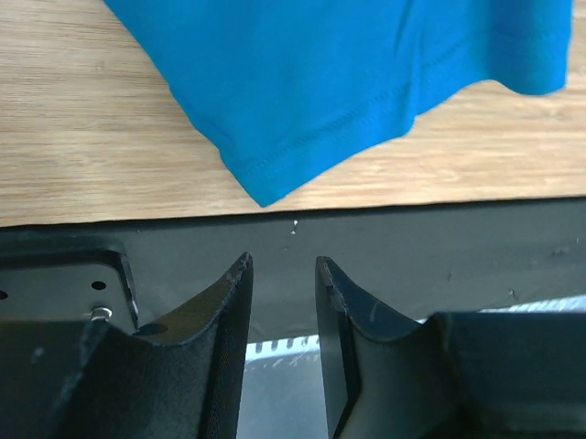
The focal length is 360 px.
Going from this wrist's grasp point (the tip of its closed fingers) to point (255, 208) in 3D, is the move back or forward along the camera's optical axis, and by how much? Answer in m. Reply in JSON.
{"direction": "forward", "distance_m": 0.023}

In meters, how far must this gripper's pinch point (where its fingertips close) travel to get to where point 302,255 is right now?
0.050

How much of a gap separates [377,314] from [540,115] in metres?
0.155

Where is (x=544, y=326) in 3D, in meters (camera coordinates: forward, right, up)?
(0.034, 0.024, -0.010)

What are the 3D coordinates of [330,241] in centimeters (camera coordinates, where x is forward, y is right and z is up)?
(19.7, 2.0, -1.1)

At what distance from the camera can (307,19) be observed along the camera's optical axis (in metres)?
0.123

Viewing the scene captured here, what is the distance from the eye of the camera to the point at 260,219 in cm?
17.8

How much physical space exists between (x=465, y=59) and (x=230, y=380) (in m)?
0.146

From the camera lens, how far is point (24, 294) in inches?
6.54

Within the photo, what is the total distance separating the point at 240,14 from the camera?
118mm

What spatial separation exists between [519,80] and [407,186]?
6.8cm

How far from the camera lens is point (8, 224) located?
14.8 centimetres

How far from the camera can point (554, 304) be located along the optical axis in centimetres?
30.7

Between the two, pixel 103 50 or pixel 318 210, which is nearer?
pixel 103 50

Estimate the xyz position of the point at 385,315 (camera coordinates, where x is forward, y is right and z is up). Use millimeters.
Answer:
(87, 22, -23)

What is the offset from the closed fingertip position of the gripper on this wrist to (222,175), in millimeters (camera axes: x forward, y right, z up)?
(8, -28, 38)

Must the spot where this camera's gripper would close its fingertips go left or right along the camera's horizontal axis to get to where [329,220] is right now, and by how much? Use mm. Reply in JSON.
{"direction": "right", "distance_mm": 22}

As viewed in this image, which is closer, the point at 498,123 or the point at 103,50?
the point at 103,50

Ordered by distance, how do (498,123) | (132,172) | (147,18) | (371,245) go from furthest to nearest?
(371,245) → (498,123) → (132,172) → (147,18)

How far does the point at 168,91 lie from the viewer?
0.129 metres

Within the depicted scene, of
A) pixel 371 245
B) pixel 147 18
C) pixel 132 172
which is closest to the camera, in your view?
pixel 147 18

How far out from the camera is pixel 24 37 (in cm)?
10.9

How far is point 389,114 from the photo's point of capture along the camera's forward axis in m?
0.152

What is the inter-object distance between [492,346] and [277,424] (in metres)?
0.345

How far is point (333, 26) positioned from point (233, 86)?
4.2cm

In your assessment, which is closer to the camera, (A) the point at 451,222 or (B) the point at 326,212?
(B) the point at 326,212

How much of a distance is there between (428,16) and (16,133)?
15.5cm
